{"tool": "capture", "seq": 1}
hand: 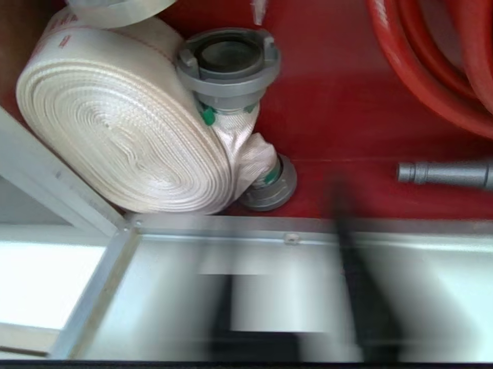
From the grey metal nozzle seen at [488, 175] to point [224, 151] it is 0.340 meters.
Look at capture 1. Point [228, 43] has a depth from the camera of 0.351 meters.
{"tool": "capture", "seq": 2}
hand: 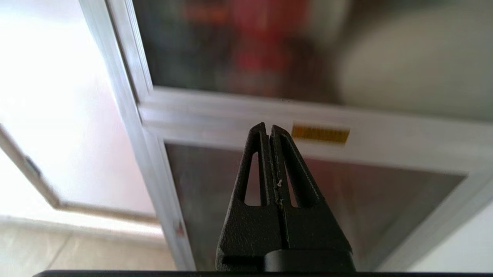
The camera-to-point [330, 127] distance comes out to 0.396 meters.
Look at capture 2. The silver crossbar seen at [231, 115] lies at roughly 0.407 meters from the camera.
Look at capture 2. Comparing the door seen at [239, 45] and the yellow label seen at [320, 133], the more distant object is the yellow label.
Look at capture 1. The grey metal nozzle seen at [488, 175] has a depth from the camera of 0.416 meters.
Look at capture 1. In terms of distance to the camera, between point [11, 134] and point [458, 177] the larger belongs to point [458, 177].
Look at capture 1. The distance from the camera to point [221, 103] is 0.348 meters.
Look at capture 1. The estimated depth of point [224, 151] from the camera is 0.410 meters.
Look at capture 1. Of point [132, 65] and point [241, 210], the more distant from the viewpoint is point [241, 210].
